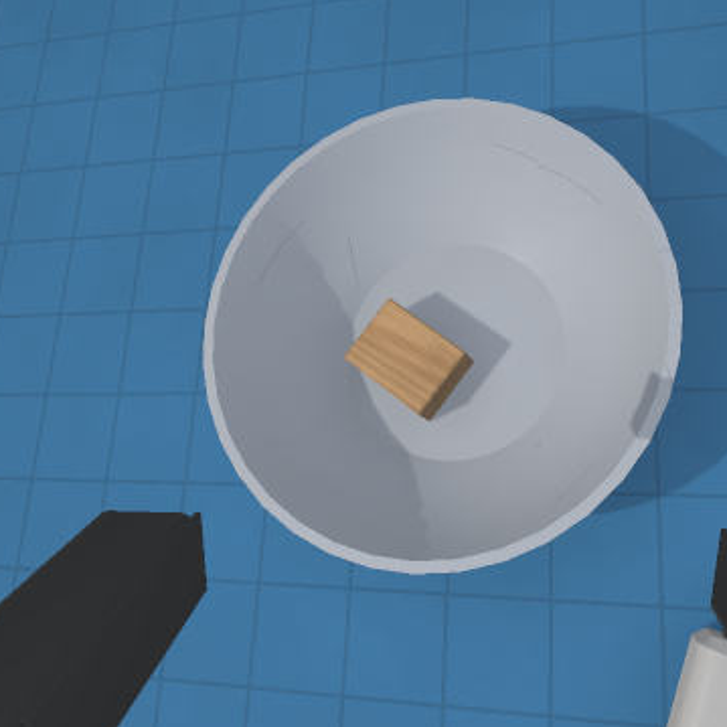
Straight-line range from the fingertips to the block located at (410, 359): 10.6 cm.
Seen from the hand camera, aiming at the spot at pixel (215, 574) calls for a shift down.
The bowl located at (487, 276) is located 13.0 cm from the end effector's fingertips.
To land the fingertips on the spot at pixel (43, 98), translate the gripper 17.3 cm left, 8.6 cm up and 20.7 cm forward.
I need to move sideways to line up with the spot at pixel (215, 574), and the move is 7.9 cm left.
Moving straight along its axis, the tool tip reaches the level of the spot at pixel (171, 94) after 19.3 cm.
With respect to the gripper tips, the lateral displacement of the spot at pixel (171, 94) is 11.5 cm left.
